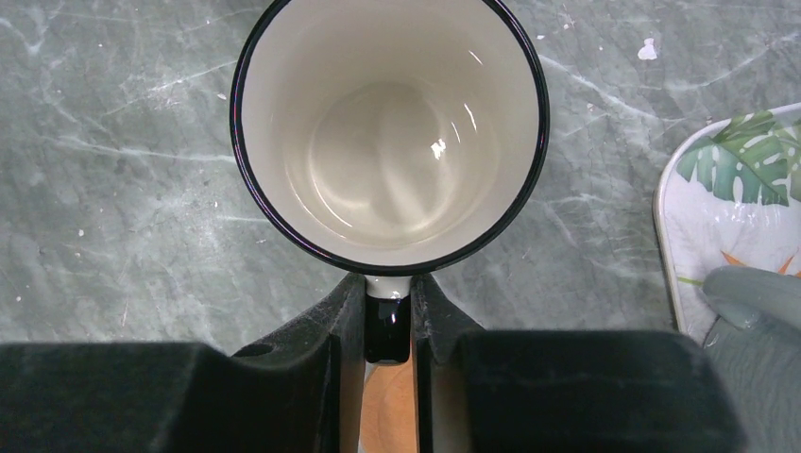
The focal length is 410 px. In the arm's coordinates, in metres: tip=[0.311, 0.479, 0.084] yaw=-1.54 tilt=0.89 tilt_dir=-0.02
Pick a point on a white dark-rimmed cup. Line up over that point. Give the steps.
White dark-rimmed cup: at (390, 94)
Going straight down, the gripper lands at: (392, 275)
Offset right in the image ≈ -0.001 m
Offset up in the image ≈ 0.075 m
Image right, in the arm's axes = (cos(yaw), sin(yaw)) = (cos(-1.54), sin(-1.54)) = (0.031, -1.000)
Image up, in the arm's axes = (-sin(yaw), cos(yaw)) = (1.000, 0.031)
Move = offset right × image right + offset up × image up = -0.001 × (0.031, -1.000) + 0.075 × (1.000, 0.031) = (0.075, 0.003) m
New position = tip + move = (0.311, 0.479) + (0.075, 0.003) = (0.386, 0.482) m
Distance to move = √(0.075² + 0.003²) = 0.075 m
Lined up already (within 0.02 m)? 0.075 ≥ 0.02, so no
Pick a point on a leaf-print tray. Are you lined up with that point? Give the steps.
Leaf-print tray: at (726, 198)
Going straight down, the gripper lands at: (392, 275)
Offset right in the image ≈ 0.188 m
Offset up in the image ≈ 0.034 m
Image right, in the arm's axes = (cos(yaw), sin(yaw)) = (cos(-1.54), sin(-1.54)) = (0.031, -1.000)
Image up, in the arm's axes = (-sin(yaw), cos(yaw)) = (1.000, 0.031)
Move = offset right × image right + offset up × image up = 0.188 × (0.031, -1.000) + 0.034 × (1.000, 0.031) = (0.040, -0.187) m
New position = tip + move = (0.311, 0.479) + (0.040, -0.187) = (0.351, 0.292) m
Distance to move = √(0.040² + (-0.187)²) = 0.191 m
Lined up (within 0.02 m)? 0.191 ≥ 0.02, so no
